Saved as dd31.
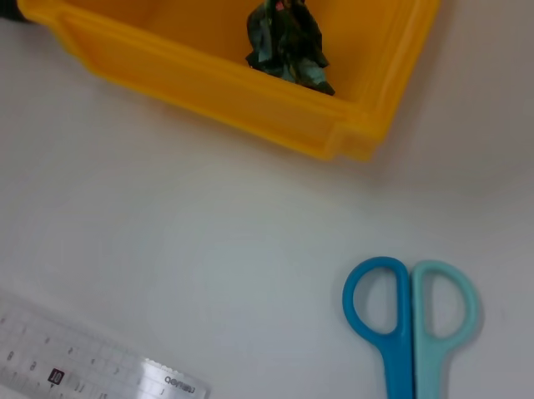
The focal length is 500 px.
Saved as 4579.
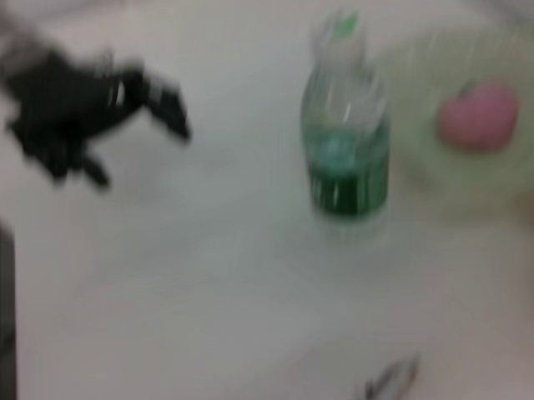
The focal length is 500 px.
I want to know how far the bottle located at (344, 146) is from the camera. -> The bottle located at (344, 146) sits about 12.6 inches away.
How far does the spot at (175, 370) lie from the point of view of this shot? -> That's 13.3 inches.
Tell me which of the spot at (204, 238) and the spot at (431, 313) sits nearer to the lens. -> Should be the spot at (431, 313).
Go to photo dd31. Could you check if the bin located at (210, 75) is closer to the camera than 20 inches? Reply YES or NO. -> YES
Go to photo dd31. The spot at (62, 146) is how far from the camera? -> Approximately 9.2 inches.
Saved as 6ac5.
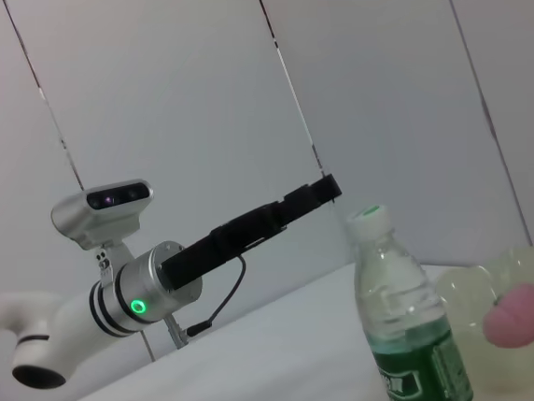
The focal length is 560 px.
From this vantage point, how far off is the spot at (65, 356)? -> It's roughly 20.3 inches from the lens.
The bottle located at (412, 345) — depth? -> 15.2 inches.
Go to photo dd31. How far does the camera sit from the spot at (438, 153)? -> It's 8.9 inches away.
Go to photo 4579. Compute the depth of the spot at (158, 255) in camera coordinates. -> Roughly 16.2 inches from the viewpoint.
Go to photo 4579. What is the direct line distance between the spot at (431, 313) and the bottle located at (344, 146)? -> I'd say 5.1 inches.
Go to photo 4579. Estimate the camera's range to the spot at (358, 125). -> Approximately 12.3 inches.
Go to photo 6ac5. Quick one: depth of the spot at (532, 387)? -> It's 17.4 inches away.
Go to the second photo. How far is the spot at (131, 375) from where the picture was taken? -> I'd say 13.4 inches.
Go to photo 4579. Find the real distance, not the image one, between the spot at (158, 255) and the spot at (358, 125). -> roughly 7.8 inches
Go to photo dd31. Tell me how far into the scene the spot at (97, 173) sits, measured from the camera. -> 9.0 inches from the camera.
